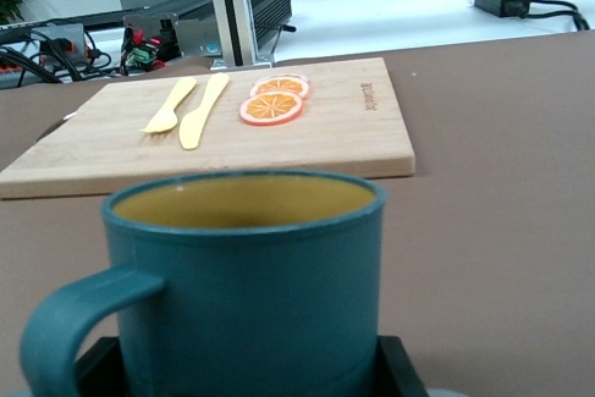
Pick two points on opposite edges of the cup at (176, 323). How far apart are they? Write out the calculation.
Physical size ≈ 8.5 cm
Edges: (28, 323), (376, 323)
Size in the image = 376 - 28 = 348 px
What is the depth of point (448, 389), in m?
0.186
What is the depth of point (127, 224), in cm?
11.0
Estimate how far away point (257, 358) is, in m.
0.109
